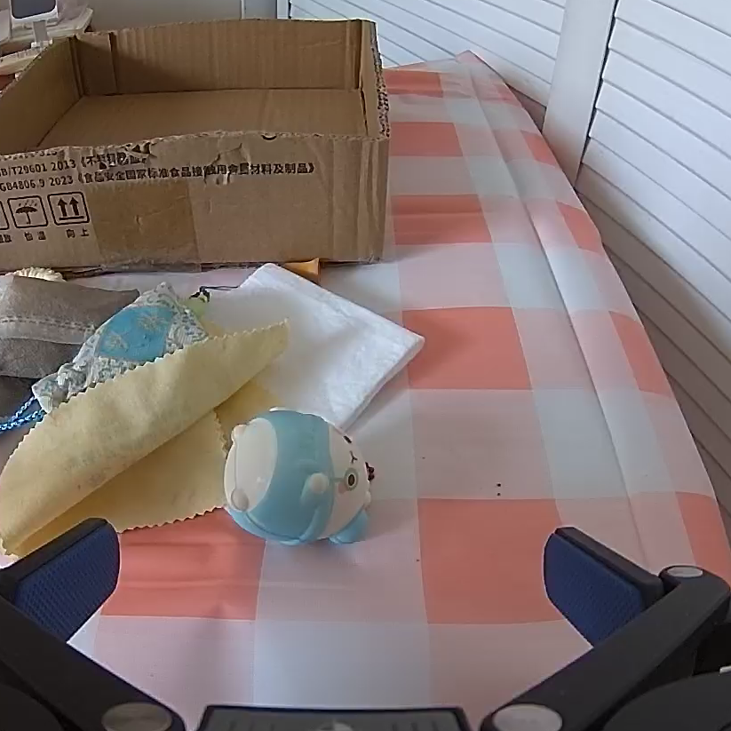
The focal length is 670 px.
Question: The blue-and-white plush toy width?
Answer: 5.1 cm

Question: So which is further, the cardboard box or the yellow cloth at pixel 136,449?
Answer: the cardboard box

Question: Which is closer: the white cloth at pixel 344,349, the blue-and-white plush toy?
Answer: the blue-and-white plush toy

